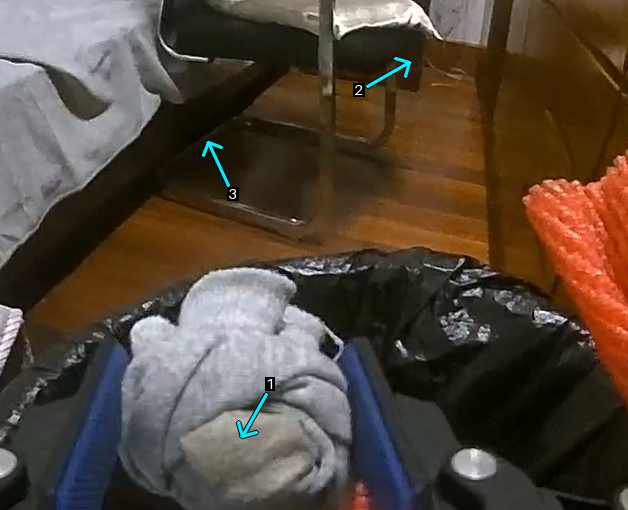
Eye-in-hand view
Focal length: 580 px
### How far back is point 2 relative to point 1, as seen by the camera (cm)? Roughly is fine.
With point 1 set to zero depth, point 2 sits at 210 centimeters.

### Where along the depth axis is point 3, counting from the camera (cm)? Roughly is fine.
The depth of point 3 is 164 centimeters.

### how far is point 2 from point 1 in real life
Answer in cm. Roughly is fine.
The actual distance between point 1 and point 2 is close to 227 centimeters.

